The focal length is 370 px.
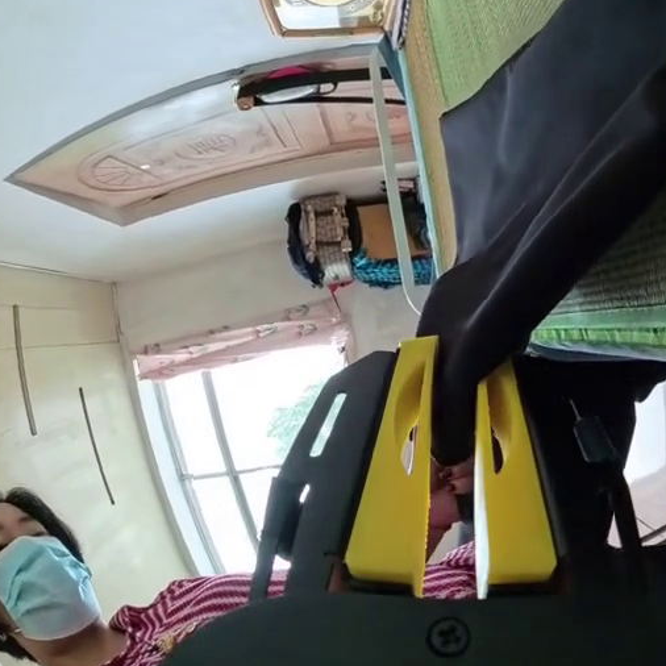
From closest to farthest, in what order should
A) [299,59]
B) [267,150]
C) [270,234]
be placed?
1. [299,59]
2. [267,150]
3. [270,234]

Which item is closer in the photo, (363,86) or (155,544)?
(363,86)

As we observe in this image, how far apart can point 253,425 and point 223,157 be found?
2.633m

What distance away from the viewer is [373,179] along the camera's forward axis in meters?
2.329

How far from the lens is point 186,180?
216.8cm

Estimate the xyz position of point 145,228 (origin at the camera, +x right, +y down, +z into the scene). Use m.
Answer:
(-1.378, -0.726, 2.543)

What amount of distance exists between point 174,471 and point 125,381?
1.113m

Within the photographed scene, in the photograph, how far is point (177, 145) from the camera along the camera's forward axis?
1674 mm

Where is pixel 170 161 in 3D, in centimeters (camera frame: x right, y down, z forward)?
(-91.0, -88.1, 183.9)

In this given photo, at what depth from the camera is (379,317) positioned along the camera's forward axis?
10.594 ft

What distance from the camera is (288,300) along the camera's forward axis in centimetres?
336.4

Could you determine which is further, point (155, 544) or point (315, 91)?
point (155, 544)

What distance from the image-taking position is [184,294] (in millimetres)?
3554

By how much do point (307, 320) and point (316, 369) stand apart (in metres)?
0.519

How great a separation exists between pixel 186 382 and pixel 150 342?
0.556m

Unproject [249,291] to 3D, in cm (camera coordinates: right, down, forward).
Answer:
(-76.9, -36.8, 342.8)

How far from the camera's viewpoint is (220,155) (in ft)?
6.273

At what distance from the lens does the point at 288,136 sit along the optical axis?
1822 mm

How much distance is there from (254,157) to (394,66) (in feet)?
4.039

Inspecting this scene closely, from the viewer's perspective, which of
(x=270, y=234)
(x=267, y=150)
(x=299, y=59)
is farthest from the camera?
(x=270, y=234)

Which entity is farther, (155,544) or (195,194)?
(155,544)

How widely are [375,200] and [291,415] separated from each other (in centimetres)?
217.1

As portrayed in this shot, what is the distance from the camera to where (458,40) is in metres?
0.473
